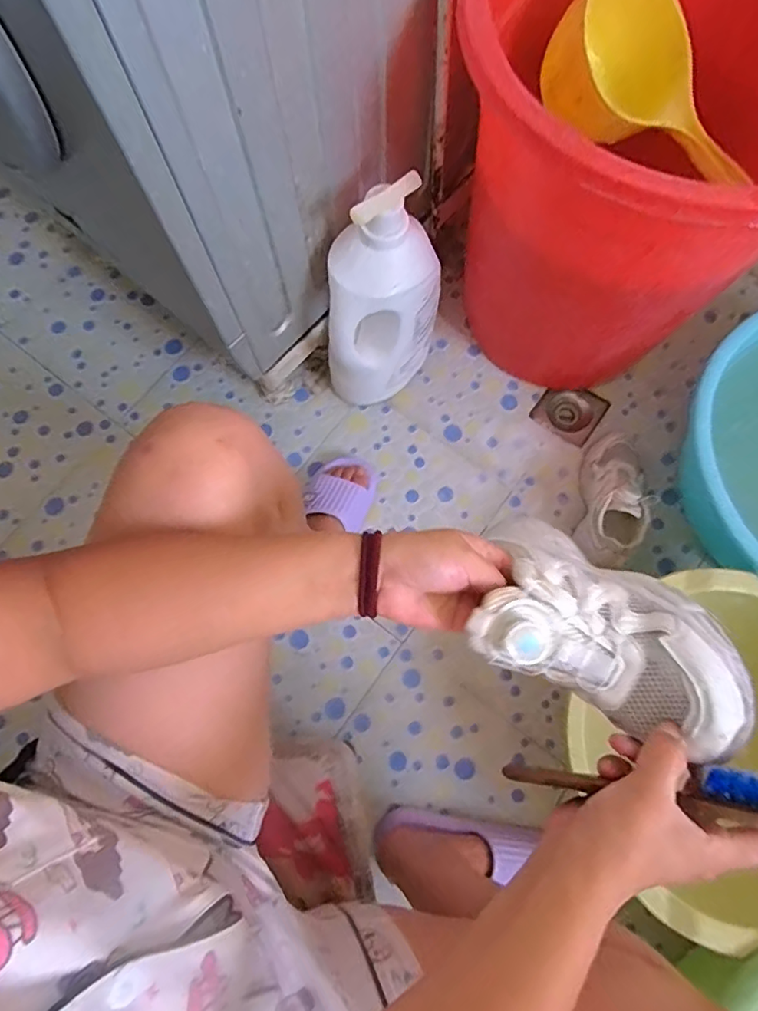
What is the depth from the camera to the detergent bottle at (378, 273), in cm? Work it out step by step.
Opposite edges: (383, 183), (383, 401)
Actual span across the view ≈ 30.7 cm
Span in pixels = 401 − 183 = 218 px
Focal length ≈ 530 px
Depth = focal length × actual span / span in pixels = 530 × 30.7 / 218 = 74.6 cm
